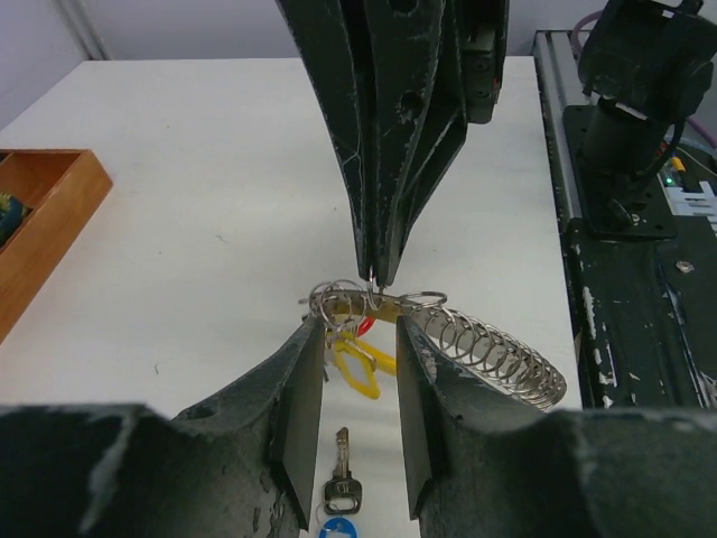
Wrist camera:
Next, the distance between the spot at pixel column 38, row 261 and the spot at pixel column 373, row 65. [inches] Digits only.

15.7

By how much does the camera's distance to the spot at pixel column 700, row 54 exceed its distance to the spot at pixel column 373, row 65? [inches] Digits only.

6.5

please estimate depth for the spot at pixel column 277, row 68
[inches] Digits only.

24.6

